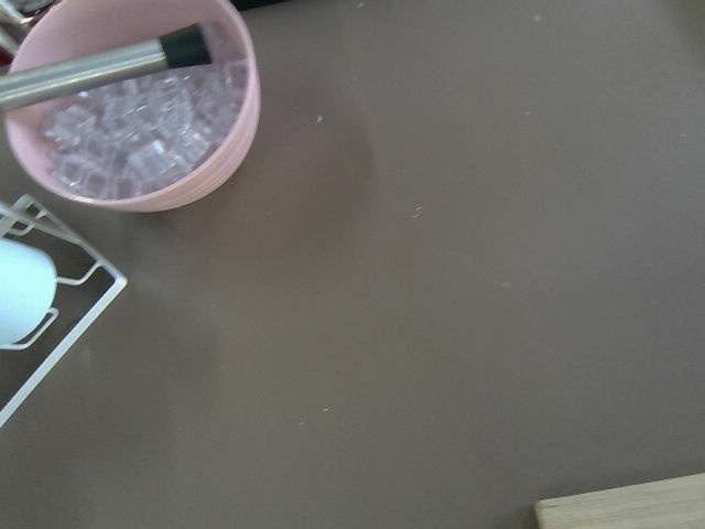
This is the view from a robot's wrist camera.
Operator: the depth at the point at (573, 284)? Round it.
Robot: The camera is separated from the point at (573, 284) by 40 cm.
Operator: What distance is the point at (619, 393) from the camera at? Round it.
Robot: The scene depth at the point at (619, 393) is 38 cm.
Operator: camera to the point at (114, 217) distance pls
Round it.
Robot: Relative to the camera, the point at (114, 217) sits at a depth of 46 cm.
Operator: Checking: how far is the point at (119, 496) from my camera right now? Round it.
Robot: The point at (119, 496) lies at roughly 40 cm from the camera.
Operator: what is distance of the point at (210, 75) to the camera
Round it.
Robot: Relative to the camera, the point at (210, 75) sits at a depth of 42 cm.
